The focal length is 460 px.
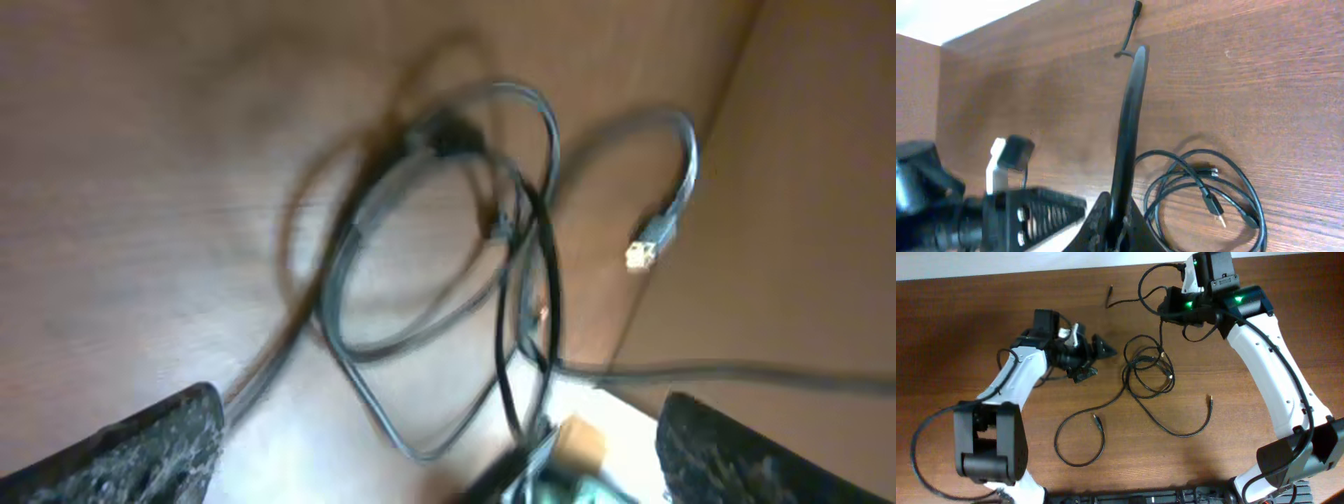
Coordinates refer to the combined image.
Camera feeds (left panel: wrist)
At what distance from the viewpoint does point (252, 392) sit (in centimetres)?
19.6

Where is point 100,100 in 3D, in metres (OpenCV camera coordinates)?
(-0.091, -0.040, 0.117)

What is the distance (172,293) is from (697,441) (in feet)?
0.51

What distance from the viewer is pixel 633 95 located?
16.47 inches

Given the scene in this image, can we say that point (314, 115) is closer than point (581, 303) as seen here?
Yes

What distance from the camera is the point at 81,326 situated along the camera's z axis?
134 millimetres

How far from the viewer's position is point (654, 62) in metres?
0.43

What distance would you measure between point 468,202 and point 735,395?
2.570 feet

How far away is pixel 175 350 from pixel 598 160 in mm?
361

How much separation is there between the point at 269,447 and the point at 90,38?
0.18 m

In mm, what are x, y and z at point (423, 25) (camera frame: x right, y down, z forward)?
(-11, -96, 191)

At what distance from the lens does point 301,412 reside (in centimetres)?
22.6

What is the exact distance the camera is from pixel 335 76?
16.8cm

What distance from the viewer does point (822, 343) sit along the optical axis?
0.72 m

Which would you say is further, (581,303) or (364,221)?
(581,303)

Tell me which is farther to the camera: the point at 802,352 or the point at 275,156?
the point at 802,352

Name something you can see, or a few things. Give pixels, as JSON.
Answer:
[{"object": "plug", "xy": [640, 252]}]

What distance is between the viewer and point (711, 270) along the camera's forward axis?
0.81m
